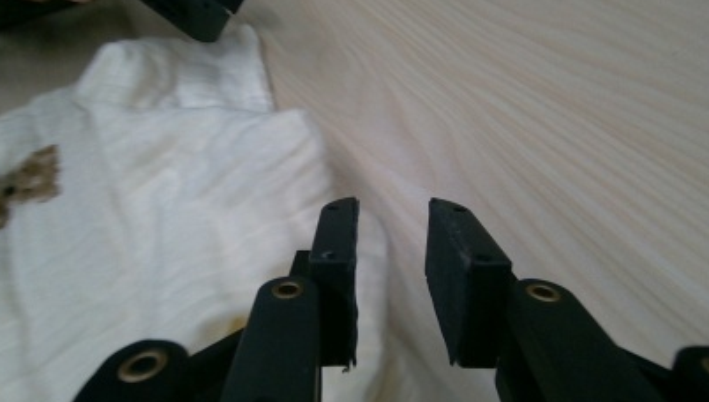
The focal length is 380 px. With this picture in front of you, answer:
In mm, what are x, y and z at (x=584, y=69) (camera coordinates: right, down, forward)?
(120, -68, 198)

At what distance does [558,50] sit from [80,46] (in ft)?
1.01

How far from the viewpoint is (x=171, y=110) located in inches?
7.43

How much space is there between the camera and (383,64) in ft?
0.71

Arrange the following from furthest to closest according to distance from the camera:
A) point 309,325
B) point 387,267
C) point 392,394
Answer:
1. point 387,267
2. point 392,394
3. point 309,325

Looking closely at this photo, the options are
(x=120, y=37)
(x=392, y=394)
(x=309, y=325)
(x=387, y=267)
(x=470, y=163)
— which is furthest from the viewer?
(x=120, y=37)

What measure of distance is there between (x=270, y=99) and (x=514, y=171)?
130 millimetres

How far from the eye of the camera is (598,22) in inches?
8.58

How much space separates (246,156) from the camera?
0.534 feet

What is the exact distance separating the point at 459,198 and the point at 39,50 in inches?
12.04

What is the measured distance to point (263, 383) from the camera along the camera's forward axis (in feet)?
0.16

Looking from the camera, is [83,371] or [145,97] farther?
[145,97]

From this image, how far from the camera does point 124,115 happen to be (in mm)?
192

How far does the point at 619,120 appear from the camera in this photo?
178 millimetres

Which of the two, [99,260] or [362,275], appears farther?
[99,260]

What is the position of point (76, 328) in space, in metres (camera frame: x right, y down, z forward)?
(-0.109, 0.050, 0.149)

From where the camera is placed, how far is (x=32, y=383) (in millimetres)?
139

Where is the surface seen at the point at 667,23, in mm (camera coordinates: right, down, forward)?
(173, -98, 211)

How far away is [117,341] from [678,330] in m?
0.20

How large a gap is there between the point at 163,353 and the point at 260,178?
104 millimetres

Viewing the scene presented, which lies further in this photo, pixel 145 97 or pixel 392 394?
pixel 145 97

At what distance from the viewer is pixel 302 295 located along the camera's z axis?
6.7cm

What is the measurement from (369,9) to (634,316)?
0.717 feet
